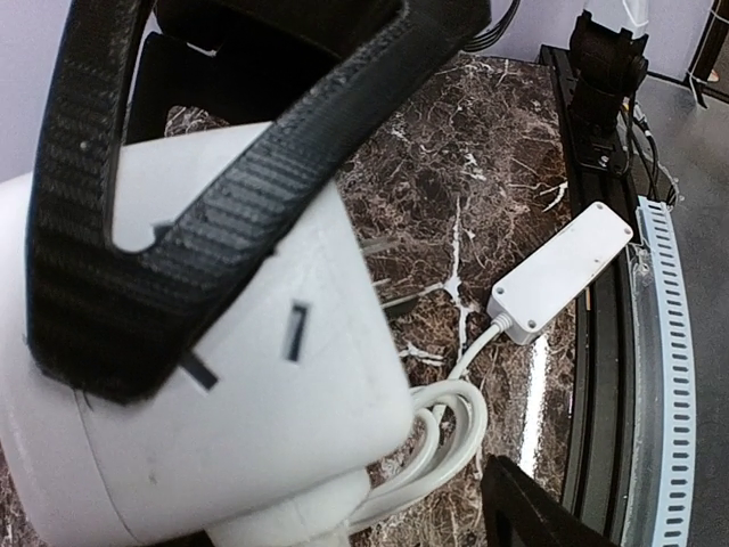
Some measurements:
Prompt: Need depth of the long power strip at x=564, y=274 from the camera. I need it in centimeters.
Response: Somewhere near 28.2 centimeters.

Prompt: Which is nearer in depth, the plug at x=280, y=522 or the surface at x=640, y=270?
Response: The plug at x=280, y=522 is nearer the lens.

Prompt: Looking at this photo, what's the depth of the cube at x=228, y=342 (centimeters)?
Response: It's about 4.5 centimeters away.

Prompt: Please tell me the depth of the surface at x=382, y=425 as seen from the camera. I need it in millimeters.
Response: It's about 50 millimeters away.

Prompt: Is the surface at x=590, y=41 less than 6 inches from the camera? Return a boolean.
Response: false

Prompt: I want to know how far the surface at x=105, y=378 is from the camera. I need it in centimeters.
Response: Roughly 3.6 centimeters.

